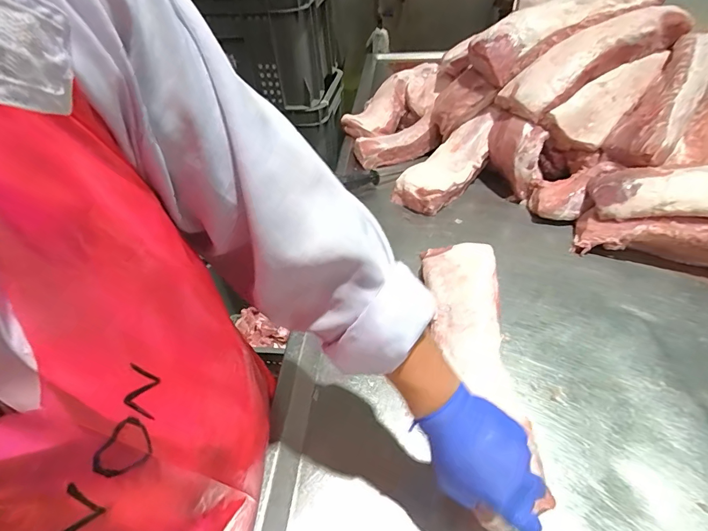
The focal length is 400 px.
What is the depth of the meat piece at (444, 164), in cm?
98.7
